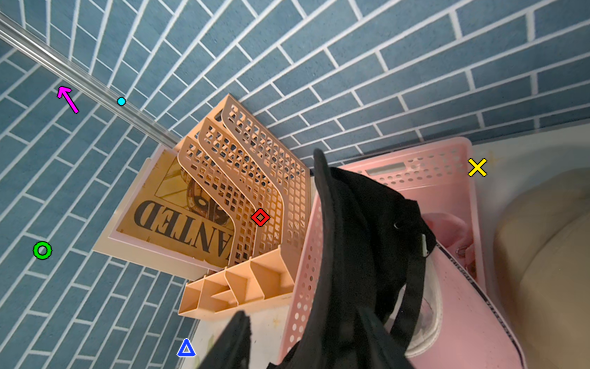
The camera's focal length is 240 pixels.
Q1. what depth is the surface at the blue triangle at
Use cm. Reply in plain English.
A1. Looks like 69.8 cm.

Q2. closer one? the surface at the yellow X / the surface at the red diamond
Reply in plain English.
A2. It's the surface at the yellow X.

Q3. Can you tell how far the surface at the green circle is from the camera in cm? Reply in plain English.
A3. The camera is 52.1 cm from the surface at the green circle.

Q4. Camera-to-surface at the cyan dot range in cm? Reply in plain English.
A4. Its depth is about 63.8 cm.

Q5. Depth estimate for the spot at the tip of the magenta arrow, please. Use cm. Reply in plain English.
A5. I'd say 57.1 cm.

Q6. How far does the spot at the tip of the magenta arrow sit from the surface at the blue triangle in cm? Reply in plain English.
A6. They're about 71.5 cm apart.

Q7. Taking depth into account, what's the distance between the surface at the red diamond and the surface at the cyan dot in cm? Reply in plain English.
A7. About 48.2 cm, straight-line.

